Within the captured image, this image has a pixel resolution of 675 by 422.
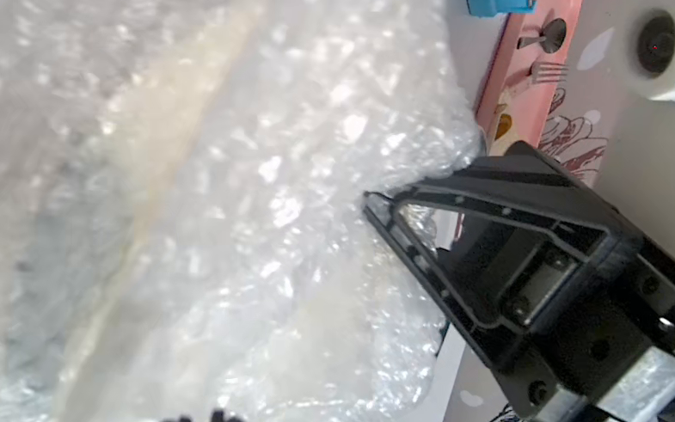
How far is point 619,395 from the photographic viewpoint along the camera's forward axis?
207mm

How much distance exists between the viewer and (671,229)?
22.5 centimetres

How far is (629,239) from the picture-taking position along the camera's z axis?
20.5 cm

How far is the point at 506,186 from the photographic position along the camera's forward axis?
213mm

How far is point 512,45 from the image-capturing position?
22.01 inches

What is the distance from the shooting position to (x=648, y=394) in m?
0.209

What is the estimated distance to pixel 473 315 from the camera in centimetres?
21.5

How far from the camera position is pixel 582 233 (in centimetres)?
20.6

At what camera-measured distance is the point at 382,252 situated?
0.222m
